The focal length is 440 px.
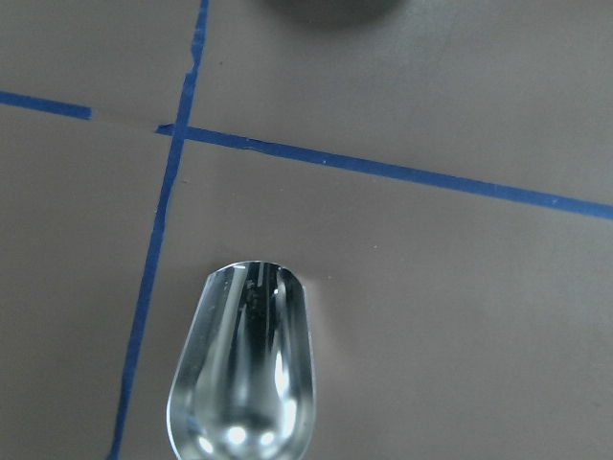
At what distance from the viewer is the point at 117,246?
34.2 cm

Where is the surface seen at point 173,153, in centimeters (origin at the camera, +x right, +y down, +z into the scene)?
(-10.3, -5.8, 34.2)

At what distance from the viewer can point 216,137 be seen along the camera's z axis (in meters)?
0.340

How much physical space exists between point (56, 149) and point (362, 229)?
247 mm

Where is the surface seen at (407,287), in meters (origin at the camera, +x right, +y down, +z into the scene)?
(0.074, 0.044, 0.330)

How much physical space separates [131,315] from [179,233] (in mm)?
73

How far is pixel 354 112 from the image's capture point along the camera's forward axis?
0.335m

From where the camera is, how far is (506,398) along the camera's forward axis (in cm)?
32.5

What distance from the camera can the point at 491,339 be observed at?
0.326m

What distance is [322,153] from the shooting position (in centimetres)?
33.5

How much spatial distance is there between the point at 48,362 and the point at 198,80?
247 millimetres

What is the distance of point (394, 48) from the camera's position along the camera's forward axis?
1.098 ft

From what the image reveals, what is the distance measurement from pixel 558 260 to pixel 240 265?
0.768ft

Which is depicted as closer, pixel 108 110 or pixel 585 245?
pixel 585 245

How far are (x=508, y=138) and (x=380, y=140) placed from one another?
9.4 cm

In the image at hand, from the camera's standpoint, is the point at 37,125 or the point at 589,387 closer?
the point at 589,387

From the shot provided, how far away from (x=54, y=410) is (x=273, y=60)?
1.041 feet

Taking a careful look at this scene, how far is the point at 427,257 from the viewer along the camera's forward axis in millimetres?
330

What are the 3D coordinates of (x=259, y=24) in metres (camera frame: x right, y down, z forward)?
(-0.037, -0.157, 0.341)

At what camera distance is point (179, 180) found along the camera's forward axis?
0.341 m
